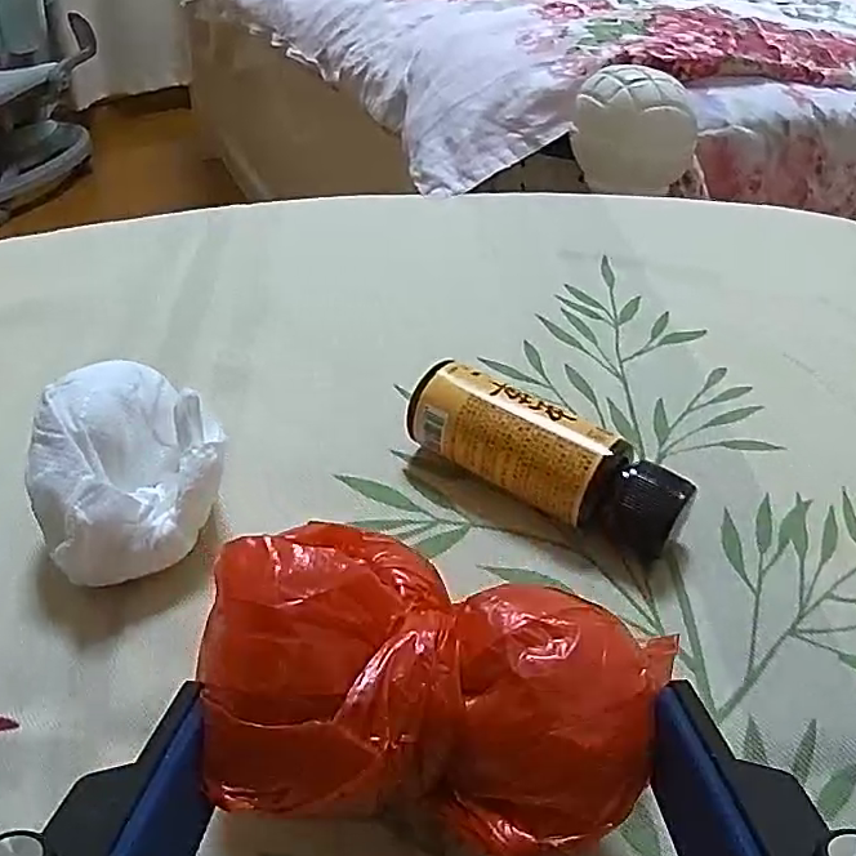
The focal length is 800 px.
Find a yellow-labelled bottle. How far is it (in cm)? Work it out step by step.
Position in the image: (540, 451)
Endpoints: (414, 388), (677, 528)
Span in pixels = sqrt((677 - 414)**2 + (528 - 388)**2) = 298 px
Actual span ~ 7.0 cm
Depth = focal length * actual span / span in pixels = 800 * 7.0 / 298 = 18.8 cm
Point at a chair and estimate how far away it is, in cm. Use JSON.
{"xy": [0, 66], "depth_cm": 183.7}
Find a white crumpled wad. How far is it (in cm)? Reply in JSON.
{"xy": [123, 471], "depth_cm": 16.0}
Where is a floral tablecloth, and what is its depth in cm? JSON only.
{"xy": [310, 286], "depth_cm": 26.8}
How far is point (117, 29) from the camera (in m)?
2.163
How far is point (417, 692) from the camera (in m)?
0.108
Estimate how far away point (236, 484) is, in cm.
19.6
